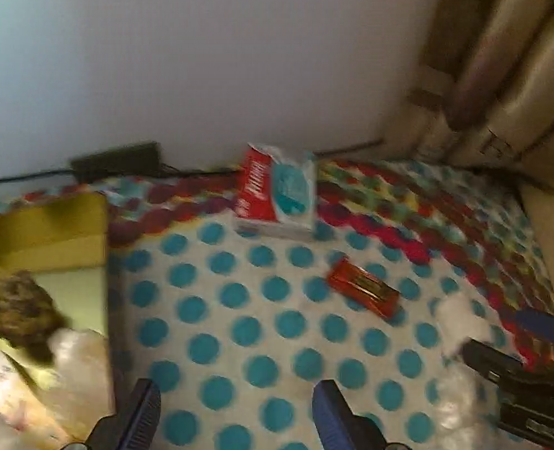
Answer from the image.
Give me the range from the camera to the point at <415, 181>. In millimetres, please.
About 396 mm.
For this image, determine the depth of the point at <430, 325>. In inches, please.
Roughly 10.3 in from the viewpoint.
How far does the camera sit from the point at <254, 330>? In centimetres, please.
The point at <254, 330> sits about 23.7 cm away.
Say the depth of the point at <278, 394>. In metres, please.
Close to 0.206 m.
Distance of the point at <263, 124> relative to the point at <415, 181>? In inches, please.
Approximately 7.6 in.
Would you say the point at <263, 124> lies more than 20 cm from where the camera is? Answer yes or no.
yes
